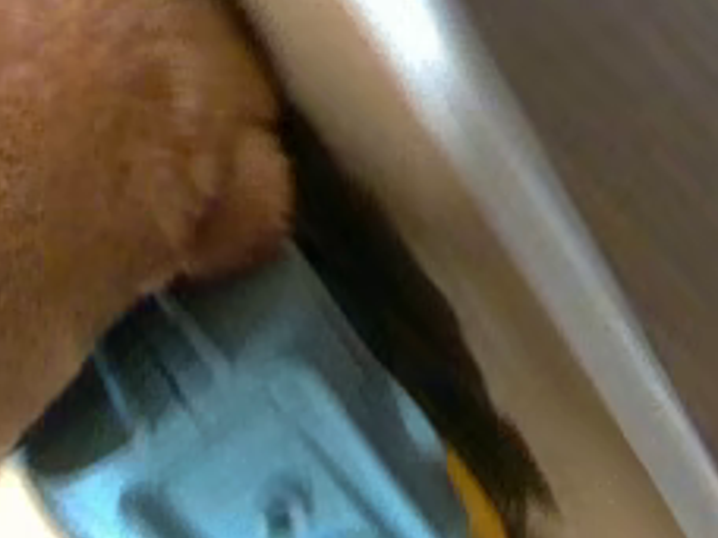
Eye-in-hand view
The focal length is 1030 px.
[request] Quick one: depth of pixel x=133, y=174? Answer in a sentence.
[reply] From where the picture was taken, pixel x=133, y=174 is about 124 millimetres away.
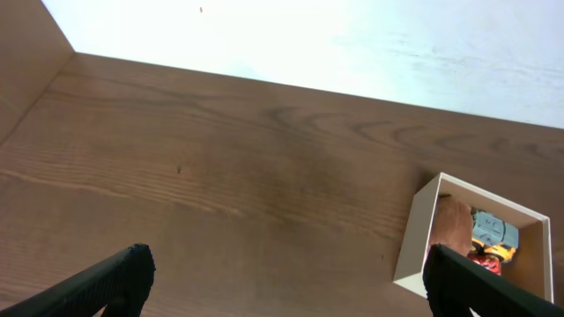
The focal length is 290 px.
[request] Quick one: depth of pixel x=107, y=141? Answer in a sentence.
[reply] From where the picture was taken, pixel x=107, y=141 is about 598 millimetres away.
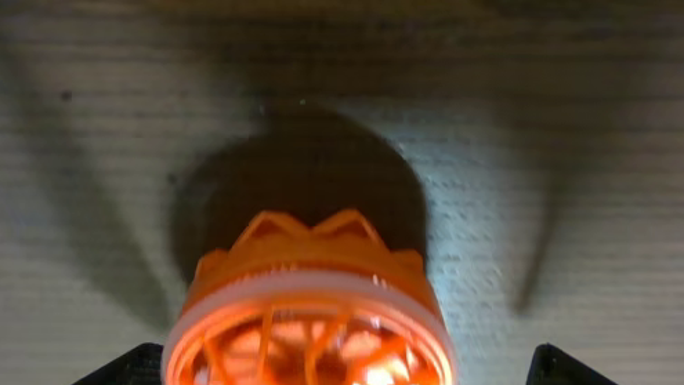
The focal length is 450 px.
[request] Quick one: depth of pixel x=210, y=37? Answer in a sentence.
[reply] From where the picture was taken, pixel x=210, y=37 is about 66 millimetres away.
